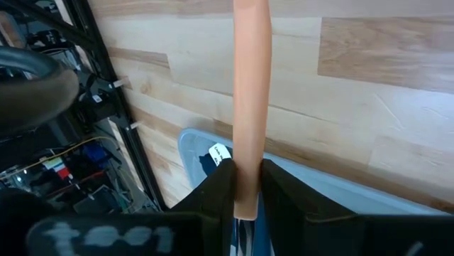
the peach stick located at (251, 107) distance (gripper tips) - 3.5 centimetres
